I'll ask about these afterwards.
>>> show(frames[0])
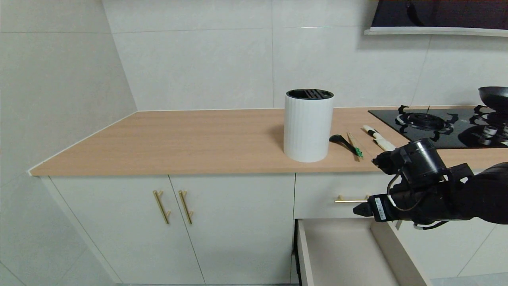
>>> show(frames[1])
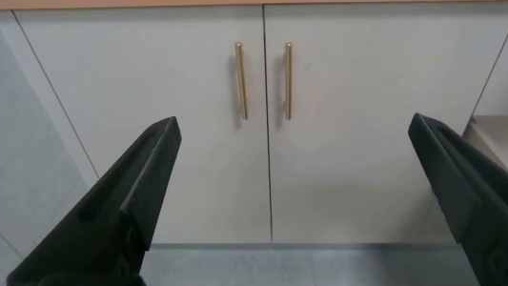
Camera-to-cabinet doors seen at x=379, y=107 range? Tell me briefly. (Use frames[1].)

21.0 inches.

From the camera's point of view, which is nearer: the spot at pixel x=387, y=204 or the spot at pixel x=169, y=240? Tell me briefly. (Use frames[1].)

Going with the spot at pixel x=387, y=204.

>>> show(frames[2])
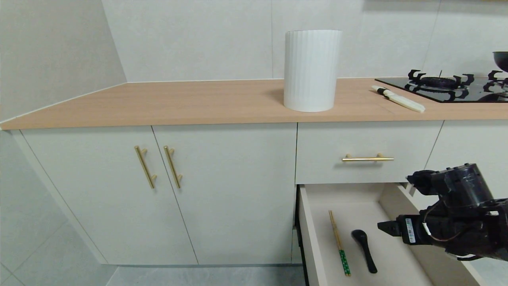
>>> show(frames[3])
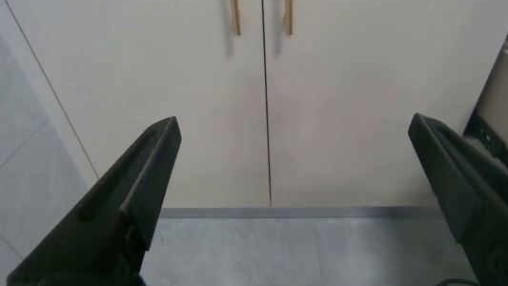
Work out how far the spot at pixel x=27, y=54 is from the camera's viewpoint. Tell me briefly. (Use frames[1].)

It's 19.8 inches away.

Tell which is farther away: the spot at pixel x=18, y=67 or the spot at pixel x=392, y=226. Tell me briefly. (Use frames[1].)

It's the spot at pixel x=392, y=226.

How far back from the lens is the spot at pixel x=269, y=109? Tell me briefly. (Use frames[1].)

I'd estimate 21.6 inches.

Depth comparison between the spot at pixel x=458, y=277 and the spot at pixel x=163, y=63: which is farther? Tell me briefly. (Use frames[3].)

Looks like the spot at pixel x=458, y=277.

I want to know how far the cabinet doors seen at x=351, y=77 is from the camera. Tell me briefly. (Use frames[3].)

19.9 inches.

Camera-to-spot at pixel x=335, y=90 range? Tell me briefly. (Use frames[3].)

20.6 inches, roughly.

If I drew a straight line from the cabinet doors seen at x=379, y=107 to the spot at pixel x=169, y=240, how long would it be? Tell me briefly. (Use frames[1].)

Roughly 24.0 inches in a straight line.

